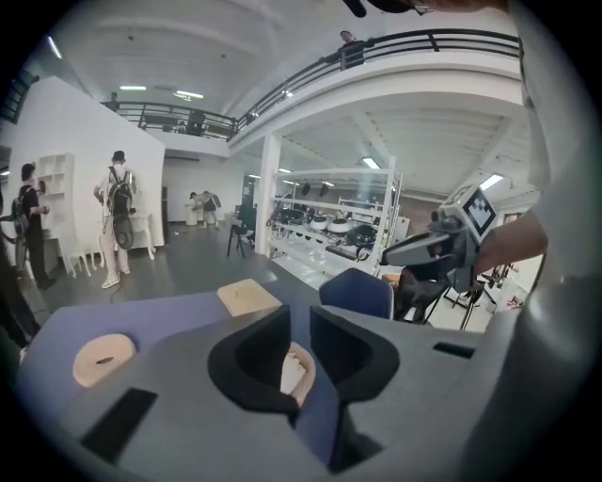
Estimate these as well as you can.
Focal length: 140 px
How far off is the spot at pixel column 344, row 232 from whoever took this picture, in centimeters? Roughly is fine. 166
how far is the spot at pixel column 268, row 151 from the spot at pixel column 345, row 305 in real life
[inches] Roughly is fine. 102
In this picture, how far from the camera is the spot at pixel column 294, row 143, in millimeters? 3139
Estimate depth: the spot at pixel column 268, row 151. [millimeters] 2277
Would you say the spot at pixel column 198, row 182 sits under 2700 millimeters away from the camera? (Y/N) N.
